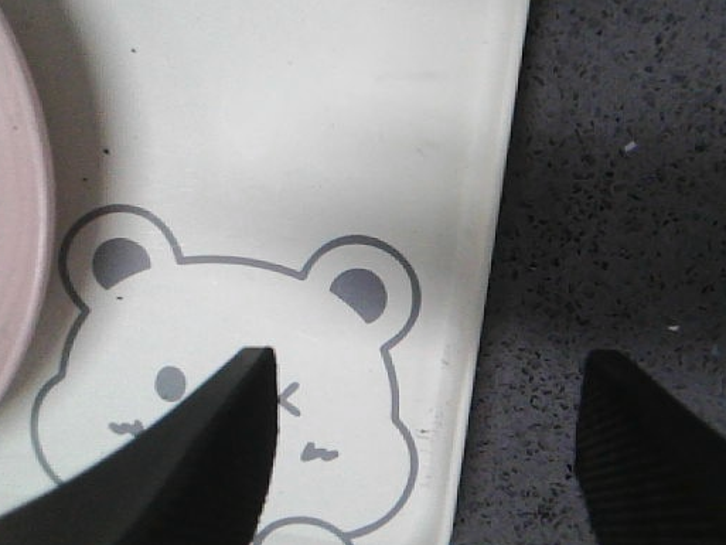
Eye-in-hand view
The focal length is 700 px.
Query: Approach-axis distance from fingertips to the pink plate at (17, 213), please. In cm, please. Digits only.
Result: 8.4
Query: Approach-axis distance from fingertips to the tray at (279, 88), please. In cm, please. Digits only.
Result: 9.2
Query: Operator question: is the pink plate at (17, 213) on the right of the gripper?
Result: nope
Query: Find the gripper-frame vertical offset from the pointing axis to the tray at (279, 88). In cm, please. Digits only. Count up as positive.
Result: 3.8
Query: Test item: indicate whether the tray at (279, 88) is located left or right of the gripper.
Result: left
